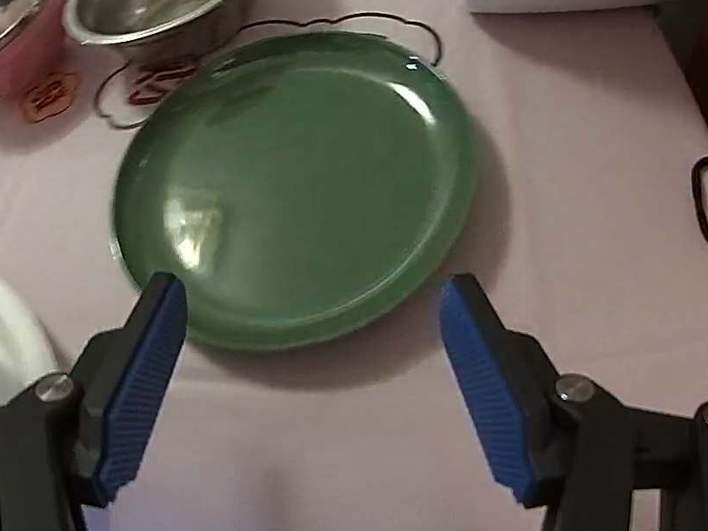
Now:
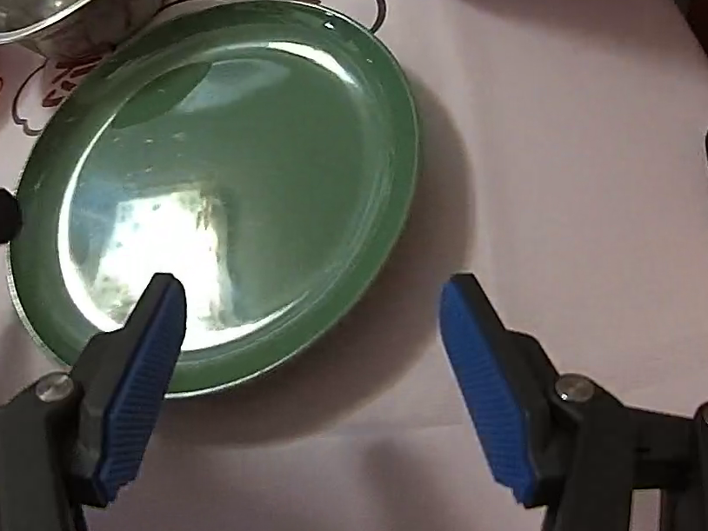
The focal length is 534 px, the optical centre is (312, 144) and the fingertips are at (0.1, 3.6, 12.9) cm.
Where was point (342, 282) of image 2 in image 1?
[396, 280]
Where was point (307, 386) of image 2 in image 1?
[346, 370]
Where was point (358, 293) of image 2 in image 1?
[410, 289]
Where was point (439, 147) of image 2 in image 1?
[485, 170]
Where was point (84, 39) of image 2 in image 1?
[172, 49]
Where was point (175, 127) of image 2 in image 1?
[265, 138]
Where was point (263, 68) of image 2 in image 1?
[346, 96]
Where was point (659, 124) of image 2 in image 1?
[658, 158]
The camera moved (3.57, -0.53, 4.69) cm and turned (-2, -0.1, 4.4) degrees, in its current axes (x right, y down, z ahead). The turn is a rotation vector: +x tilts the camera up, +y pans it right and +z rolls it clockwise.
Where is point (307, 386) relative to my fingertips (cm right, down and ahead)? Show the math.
Same point in image 1: (346, 370)
Lens distortion: too large to triangulate
Depth ~ 15.5 cm
Right of the camera ~ -0.2 cm
Down from the camera ~ 7.6 cm
From the fingertips = (right, down, depth) - fingertips = (-0.2, 7.6, 15.5) - (0.1, 3.6, 12.9) = (-0.3, 4.0, 2.6) cm
Between the fingers? no
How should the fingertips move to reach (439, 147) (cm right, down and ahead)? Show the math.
Same point in image 1: (485, 170)
Lens distortion: too large to triangulate
Depth ~ 19.2 cm
Right of the camera = (x - centre x) * depth / focal length = (439 - 312) * 19.2 / 534 = 4.6 cm
Down from the camera = (y - centre y) * depth / focal length = (147 - 144) * 19.2 / 534 = 0.1 cm
From the fingertips = (right, down, depth) - fingertips = (4.6, 0.1, 19.2) - (0.1, 3.6, 12.9) = (4.5, -3.5, 6.3) cm
Between the fingers? no
